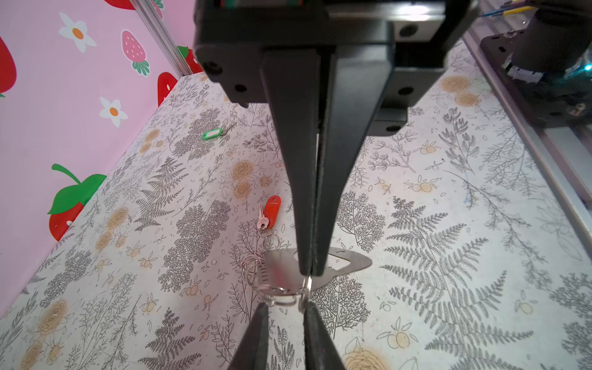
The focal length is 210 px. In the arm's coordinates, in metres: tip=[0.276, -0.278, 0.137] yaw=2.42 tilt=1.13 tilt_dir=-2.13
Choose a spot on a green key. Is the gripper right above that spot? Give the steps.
Green key: at (212, 133)
Going straight down, the gripper lands at: (329, 335)
Offset right in the image ≈ -0.196 m
Offset up in the image ≈ 0.333 m
Image right, in the arm's axes = (cos(yaw), sin(yaw)) = (cos(2.42), sin(2.42)) = (-0.751, 0.661)
Image up, in the arm's axes = (-sin(yaw), cos(yaw)) = (-0.661, -0.751)
Move = offset right × image right + offset up × image up = -0.196 × (-0.751, 0.661) + 0.333 × (-0.661, -0.751) = (-0.073, -0.380) m
New position = tip + move = (0.276, -0.278) + (-0.073, -0.380) = (0.203, -0.658) m
Distance to move = √((-0.073)² + (-0.380)²) = 0.387 m
Lined up (within 0.02 m)? 0.387 ≥ 0.02, so no
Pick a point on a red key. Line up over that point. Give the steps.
Red key: at (272, 208)
Going straight down, the gripper lands at: (329, 335)
Offset right in the image ≈ -0.062 m
Offset up in the image ≈ 0.141 m
Image right, in the arm's axes = (cos(yaw), sin(yaw)) = (cos(2.42), sin(2.42)) = (-0.751, 0.661)
Image up, in the arm's axes = (-sin(yaw), cos(yaw)) = (-0.661, -0.751)
Move = offset right × image right + offset up × image up = -0.062 × (-0.751, 0.661) + 0.141 × (-0.661, -0.751) = (-0.047, -0.147) m
New position = tip + move = (0.276, -0.278) + (-0.047, -0.147) = (0.229, -0.425) m
Distance to move = √((-0.047)² + (-0.147)²) = 0.154 m
Lined up to begin with (within 0.02 m)? 0.154 ≥ 0.02, so no
